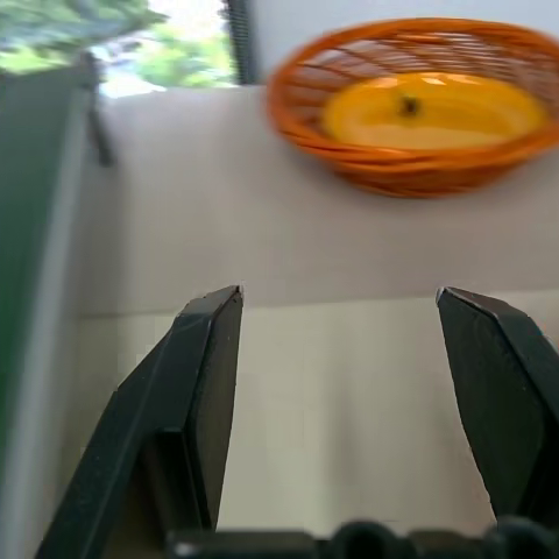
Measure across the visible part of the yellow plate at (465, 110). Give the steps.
True size ≈ 19.3 cm
Opposite edges: (325, 110), (544, 110)
Size in the image = 544 − 325 = 219 px
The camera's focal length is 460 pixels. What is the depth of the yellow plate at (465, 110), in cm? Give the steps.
Depth = focal length × true size ÷ size in the image = 460 × 19.3 ÷ 219 = 40.5 cm
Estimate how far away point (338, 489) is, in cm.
21.7
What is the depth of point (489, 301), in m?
0.084
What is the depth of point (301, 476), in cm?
22.4
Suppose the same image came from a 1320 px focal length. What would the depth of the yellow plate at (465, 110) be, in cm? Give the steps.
Depth = focal length × true size ÷ size in the image = 1320 × 19.3 ÷ 219 = 116.3 cm
